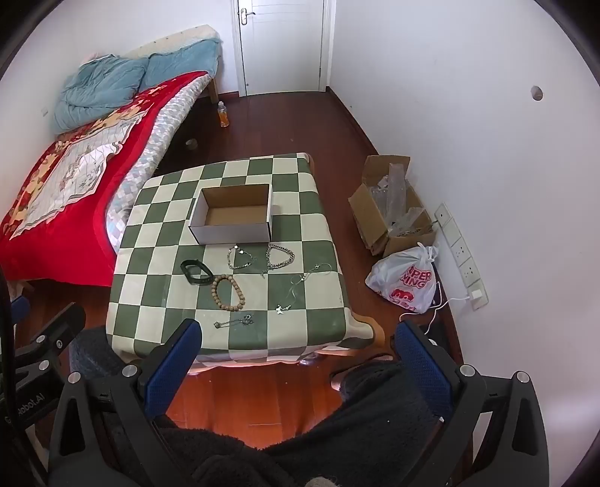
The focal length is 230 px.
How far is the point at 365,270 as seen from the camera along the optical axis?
3.289ft

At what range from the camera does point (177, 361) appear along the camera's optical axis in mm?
78

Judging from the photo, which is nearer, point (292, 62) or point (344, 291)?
point (344, 291)

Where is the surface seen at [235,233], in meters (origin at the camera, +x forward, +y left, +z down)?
(0.500, 0.137, -0.046)

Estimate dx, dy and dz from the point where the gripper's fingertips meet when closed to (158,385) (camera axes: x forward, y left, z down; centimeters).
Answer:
(-6.7, 5.1, 1.0)

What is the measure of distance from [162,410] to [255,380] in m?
0.813

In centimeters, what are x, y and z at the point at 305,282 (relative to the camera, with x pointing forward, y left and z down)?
(48.3, -1.5, 5.7)

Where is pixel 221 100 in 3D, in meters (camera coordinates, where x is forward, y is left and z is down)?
(2.014, 0.836, -1.685)

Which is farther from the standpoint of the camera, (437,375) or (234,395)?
(234,395)

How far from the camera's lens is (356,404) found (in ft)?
1.075

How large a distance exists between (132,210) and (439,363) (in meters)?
0.805

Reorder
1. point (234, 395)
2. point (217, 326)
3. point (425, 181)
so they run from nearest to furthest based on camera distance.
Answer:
point (217, 326) → point (234, 395) → point (425, 181)

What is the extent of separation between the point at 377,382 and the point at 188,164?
1624 millimetres

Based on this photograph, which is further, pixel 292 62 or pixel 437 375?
pixel 292 62

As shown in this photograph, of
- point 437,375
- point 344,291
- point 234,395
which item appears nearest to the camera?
point 437,375

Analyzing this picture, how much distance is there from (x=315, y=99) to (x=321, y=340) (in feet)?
7.726

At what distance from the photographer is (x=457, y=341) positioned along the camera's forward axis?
2.423 ft

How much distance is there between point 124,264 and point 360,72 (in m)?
1.804

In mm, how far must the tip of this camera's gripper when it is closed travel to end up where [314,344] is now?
333

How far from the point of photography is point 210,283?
47.7 cm

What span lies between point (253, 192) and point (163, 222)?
27.4 centimetres

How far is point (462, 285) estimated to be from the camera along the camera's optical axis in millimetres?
728

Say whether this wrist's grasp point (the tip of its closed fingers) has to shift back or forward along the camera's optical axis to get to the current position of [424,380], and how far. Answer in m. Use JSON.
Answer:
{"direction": "back", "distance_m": 0.057}

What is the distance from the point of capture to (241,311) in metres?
0.447

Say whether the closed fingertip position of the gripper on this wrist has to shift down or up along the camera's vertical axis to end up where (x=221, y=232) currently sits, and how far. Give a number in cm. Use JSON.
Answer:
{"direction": "up", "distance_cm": 8.6}

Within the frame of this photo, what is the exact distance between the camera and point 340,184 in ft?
4.240

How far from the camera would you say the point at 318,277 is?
0.488 metres
